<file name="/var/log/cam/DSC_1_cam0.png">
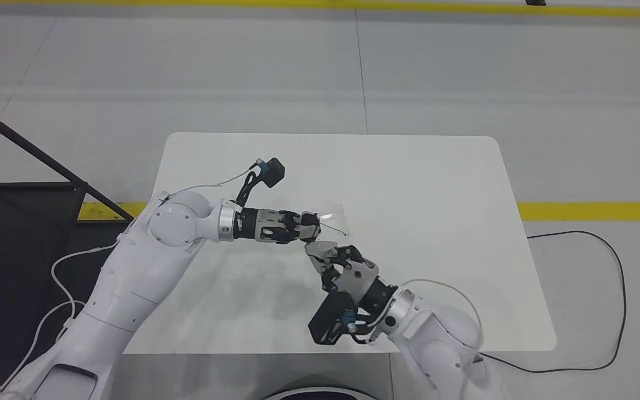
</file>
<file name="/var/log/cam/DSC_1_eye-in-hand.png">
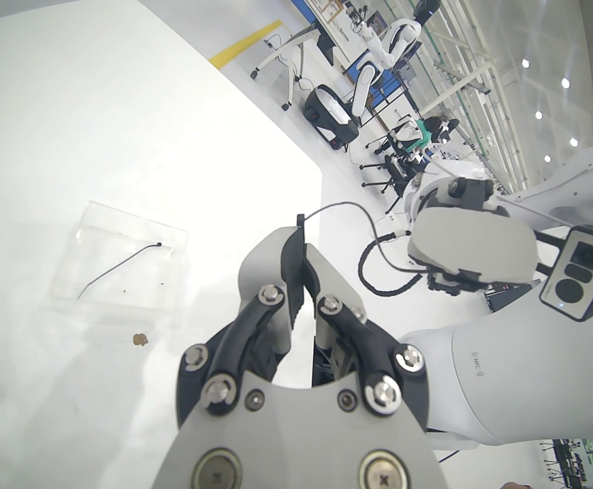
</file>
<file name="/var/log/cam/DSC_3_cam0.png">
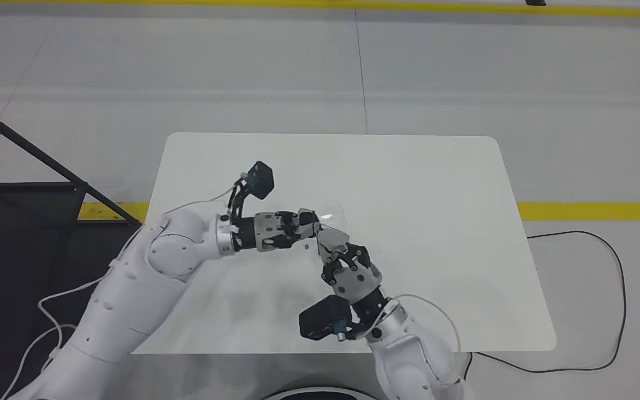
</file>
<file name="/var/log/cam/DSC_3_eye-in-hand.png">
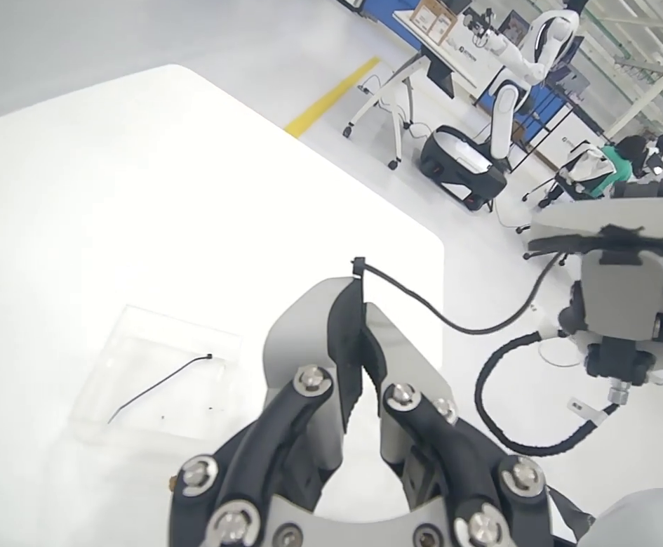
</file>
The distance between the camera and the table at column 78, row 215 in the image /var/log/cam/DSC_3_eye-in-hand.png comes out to 1.1 ft.
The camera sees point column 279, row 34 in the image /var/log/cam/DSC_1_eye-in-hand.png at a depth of 10.6 ft.
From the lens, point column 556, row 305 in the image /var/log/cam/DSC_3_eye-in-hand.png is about 8.6 ft away.
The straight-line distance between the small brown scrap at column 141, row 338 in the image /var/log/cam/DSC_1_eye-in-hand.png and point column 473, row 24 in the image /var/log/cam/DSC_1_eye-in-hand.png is 22.0 ft.
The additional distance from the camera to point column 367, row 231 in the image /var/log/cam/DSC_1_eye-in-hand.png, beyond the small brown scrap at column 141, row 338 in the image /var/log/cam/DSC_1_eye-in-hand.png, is 8.1 ft.
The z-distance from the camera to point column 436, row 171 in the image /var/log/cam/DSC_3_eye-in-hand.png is 9.0 ft.
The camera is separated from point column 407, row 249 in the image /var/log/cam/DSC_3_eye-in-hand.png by 2.0 ft.
